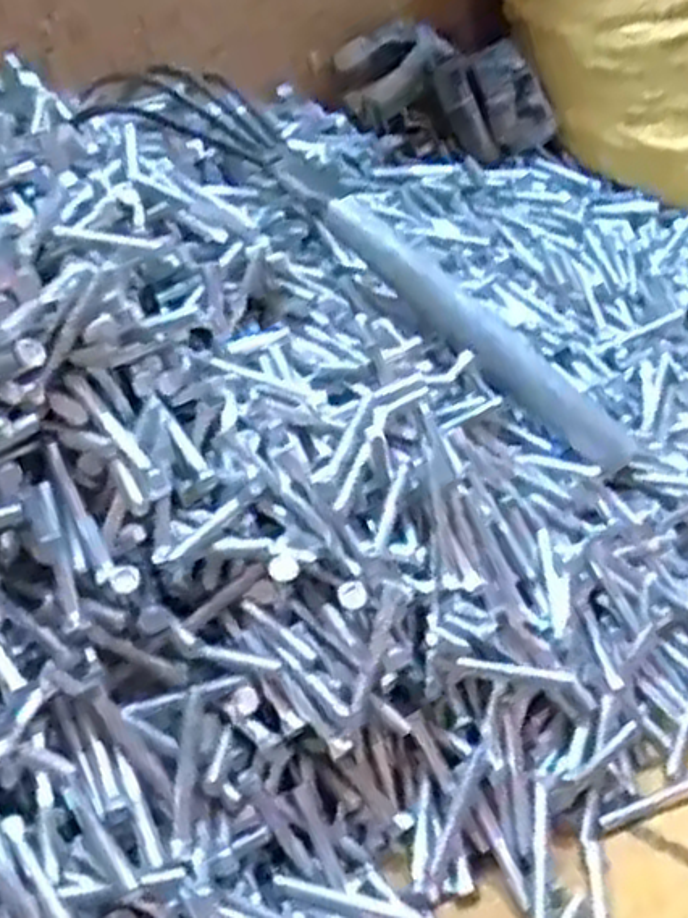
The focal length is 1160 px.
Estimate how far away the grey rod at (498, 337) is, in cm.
54.5
